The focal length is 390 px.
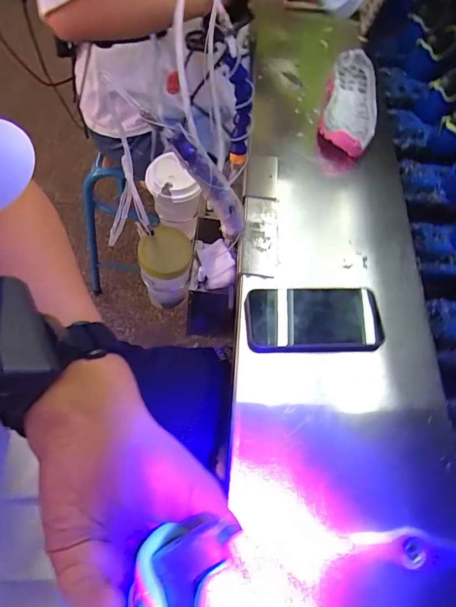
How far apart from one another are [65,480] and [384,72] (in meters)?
0.990

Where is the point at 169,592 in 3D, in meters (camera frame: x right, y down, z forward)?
(-0.028, 0.137, 0.186)

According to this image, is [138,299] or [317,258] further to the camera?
[138,299]

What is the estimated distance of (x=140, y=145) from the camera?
78.3 cm

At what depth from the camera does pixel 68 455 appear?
0.692ft

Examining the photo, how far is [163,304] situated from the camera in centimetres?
63.0

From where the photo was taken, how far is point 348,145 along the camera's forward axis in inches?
24.31

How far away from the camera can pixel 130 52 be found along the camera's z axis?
711 millimetres

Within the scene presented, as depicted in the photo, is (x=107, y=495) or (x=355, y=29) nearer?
(x=107, y=495)

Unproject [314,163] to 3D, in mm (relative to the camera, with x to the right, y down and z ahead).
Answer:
(144, -234, 659)

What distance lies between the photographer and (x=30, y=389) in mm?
186

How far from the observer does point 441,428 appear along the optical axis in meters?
0.478

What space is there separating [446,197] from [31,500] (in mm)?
733

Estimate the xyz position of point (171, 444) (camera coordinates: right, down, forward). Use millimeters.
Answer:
(-32, 80, 224)

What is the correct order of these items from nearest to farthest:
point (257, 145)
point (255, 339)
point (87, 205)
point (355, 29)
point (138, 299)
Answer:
1. point (255, 339)
2. point (257, 145)
3. point (355, 29)
4. point (87, 205)
5. point (138, 299)

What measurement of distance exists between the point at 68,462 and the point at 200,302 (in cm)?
38.2

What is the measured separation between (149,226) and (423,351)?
39.8 centimetres

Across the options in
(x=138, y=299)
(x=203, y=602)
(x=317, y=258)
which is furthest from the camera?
(x=138, y=299)

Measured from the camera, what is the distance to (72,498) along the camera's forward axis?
0.205 metres

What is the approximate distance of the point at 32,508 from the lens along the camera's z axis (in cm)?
32.5

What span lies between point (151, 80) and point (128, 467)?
2.495 feet

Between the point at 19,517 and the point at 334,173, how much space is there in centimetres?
62.8

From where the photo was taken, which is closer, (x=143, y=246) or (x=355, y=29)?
(x=143, y=246)
